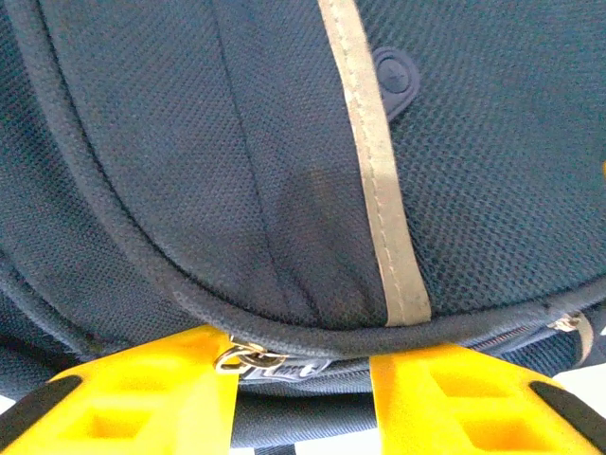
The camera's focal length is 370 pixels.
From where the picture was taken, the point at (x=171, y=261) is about 0.072 m away.
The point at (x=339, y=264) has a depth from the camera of 0.076 m.
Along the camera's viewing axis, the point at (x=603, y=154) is 0.093 m out.
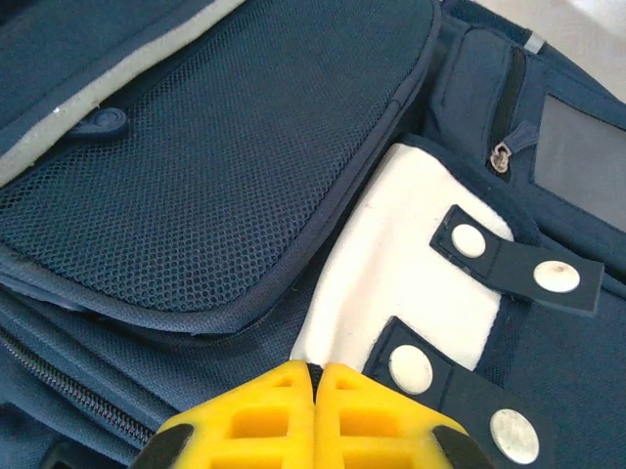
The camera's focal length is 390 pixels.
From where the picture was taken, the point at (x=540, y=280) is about 0.130 m away.
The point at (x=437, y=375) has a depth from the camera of 0.114 m.
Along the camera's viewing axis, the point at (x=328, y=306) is 0.111 m out.
